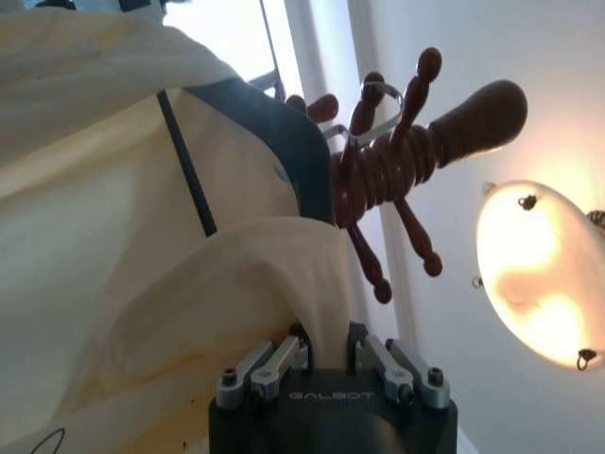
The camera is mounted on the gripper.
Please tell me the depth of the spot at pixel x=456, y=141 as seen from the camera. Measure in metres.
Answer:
0.493 m
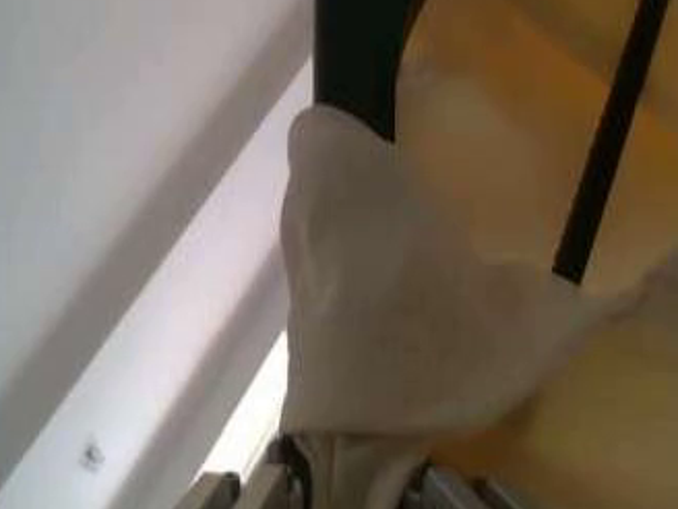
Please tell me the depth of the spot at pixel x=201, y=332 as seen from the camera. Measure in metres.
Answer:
3.321 m
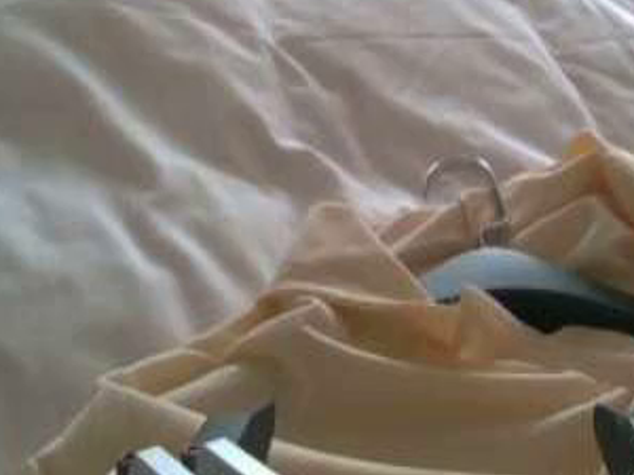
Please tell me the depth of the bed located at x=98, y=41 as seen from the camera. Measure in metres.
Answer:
0.570 m
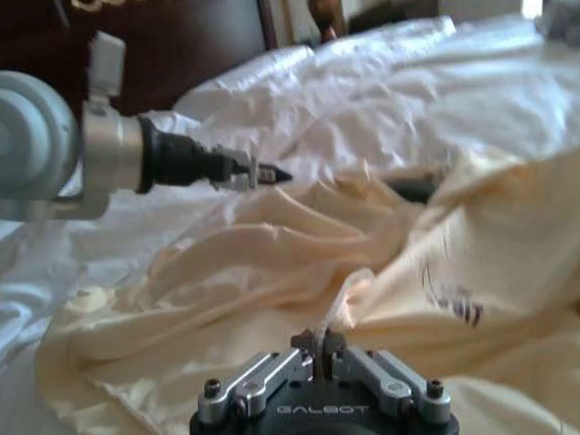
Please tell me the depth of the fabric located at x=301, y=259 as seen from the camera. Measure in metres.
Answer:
0.446 m
